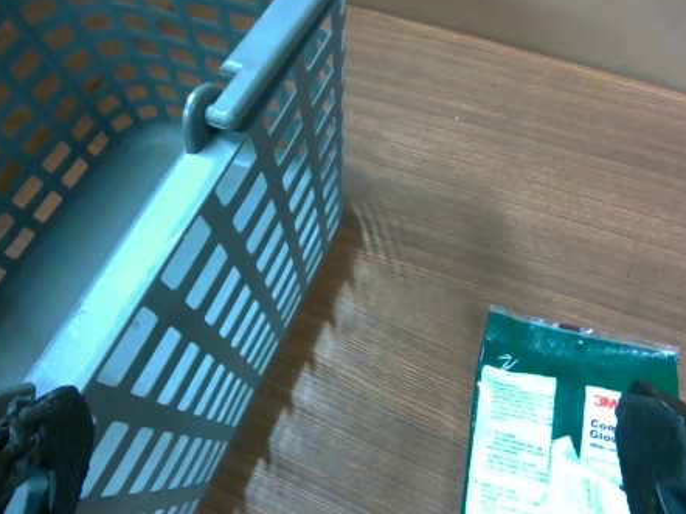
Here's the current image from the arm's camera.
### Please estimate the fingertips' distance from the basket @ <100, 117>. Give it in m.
0.436 m.

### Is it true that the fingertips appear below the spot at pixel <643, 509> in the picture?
No.

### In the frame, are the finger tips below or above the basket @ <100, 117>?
Below.

